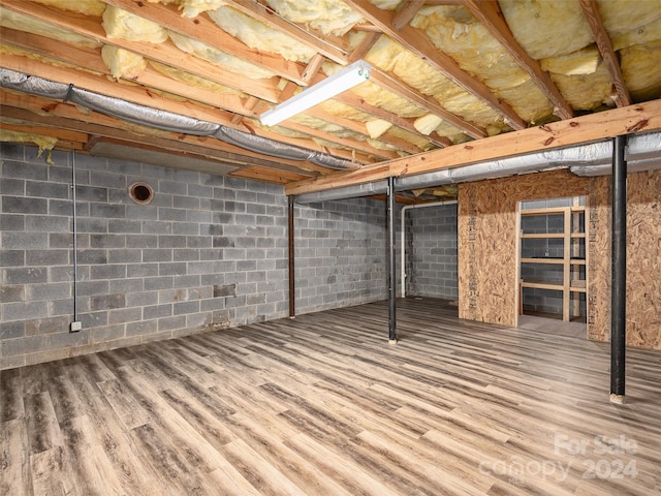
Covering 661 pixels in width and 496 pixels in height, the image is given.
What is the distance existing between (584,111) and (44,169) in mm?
5257

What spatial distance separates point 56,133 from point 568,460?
4688 millimetres

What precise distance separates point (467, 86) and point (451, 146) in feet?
4.78

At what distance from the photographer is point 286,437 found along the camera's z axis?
2066 millimetres

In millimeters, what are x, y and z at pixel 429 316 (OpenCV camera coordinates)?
(1625, 1132, 5520)

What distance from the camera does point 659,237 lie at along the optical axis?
12.2 feet

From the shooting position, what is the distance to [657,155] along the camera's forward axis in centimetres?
258

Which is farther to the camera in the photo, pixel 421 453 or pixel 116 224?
pixel 116 224

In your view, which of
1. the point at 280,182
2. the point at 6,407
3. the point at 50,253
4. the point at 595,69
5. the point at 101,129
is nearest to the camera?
the point at 595,69

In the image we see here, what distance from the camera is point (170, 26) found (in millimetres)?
1642

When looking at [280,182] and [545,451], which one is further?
[280,182]

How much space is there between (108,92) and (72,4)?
0.78 meters

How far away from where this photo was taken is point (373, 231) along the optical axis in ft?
23.7

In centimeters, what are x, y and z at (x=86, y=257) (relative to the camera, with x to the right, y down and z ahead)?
(-273, 11, 374)

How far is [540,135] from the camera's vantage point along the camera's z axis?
2963 millimetres

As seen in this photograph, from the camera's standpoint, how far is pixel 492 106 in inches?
99.3

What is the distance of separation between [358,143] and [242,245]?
2463mm

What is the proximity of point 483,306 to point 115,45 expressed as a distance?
17.1ft

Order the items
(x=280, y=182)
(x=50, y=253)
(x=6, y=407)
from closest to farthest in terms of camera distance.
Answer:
(x=6, y=407)
(x=50, y=253)
(x=280, y=182)

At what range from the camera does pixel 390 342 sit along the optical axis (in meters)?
4.04

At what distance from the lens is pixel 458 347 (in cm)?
382

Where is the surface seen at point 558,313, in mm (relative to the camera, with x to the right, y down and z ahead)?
(3981, 1146, 5855)

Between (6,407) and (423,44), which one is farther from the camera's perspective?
(6,407)
